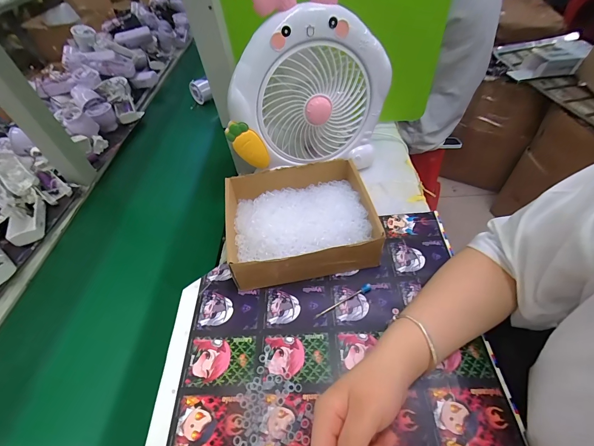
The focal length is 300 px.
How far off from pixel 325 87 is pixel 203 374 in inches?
16.88

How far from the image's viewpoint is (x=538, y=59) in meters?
1.09

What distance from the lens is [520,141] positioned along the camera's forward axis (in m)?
1.21

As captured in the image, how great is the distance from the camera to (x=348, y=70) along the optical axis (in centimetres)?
52.5

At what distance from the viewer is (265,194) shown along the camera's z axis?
503mm

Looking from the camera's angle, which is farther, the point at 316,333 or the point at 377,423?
the point at 316,333

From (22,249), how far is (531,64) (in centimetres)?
156.2

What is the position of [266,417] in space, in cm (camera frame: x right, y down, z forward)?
(-3.3, 21.1, 32.8)

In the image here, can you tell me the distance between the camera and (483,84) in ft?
3.94

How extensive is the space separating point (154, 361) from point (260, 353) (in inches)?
18.43

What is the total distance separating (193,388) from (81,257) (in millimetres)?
445

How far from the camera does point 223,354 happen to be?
37.6 centimetres

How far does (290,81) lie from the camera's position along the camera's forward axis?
17.48 inches

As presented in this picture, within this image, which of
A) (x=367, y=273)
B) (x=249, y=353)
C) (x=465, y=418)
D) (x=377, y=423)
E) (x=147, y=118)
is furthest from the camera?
(x=147, y=118)

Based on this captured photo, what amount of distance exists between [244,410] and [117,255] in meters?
0.50

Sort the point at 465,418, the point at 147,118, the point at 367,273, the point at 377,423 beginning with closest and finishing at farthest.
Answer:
the point at 377,423 → the point at 465,418 → the point at 367,273 → the point at 147,118

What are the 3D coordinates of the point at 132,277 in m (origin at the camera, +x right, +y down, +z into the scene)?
(-0.375, 0.125, 0.691)

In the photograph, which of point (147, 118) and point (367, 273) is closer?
point (367, 273)

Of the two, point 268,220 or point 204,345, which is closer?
point 204,345

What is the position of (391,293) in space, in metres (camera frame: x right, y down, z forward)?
(0.128, 0.096, 0.411)

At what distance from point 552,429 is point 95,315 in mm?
761

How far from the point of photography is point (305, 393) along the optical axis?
13.39 inches

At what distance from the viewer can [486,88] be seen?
3.962 feet
